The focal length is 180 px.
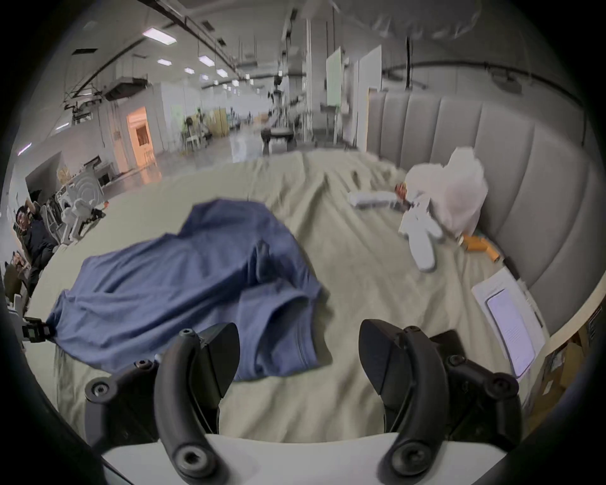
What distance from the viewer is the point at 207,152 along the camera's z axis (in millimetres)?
3757

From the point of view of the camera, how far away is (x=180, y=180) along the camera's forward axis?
672mm

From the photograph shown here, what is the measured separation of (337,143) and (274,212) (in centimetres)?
371.8

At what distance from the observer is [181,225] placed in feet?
1.260

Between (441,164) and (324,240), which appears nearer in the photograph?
(324,240)

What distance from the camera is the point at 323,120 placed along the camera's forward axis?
4.174m

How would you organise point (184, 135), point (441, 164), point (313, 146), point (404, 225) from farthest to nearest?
1. point (184, 135)
2. point (313, 146)
3. point (441, 164)
4. point (404, 225)

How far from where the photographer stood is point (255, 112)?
16.954 ft

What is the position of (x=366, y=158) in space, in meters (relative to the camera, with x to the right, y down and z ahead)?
(0.294, -0.391, 0.738)

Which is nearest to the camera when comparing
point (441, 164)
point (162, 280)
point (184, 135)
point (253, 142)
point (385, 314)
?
point (385, 314)

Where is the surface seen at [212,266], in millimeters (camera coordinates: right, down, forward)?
(-156, 41, 282)

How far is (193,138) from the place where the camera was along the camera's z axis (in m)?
3.999

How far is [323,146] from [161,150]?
19.313 ft

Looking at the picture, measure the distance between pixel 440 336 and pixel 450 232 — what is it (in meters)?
0.257

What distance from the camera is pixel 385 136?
0.659m

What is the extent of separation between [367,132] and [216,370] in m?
1.054

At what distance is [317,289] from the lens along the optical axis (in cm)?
23.6

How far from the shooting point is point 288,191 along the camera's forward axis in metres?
0.486

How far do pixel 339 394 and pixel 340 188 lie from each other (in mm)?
471

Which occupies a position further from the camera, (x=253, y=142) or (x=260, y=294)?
(x=253, y=142)

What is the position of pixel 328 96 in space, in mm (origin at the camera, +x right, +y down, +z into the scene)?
(559, -3241, 3099)

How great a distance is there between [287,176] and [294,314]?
485 millimetres

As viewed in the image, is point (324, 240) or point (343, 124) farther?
point (343, 124)
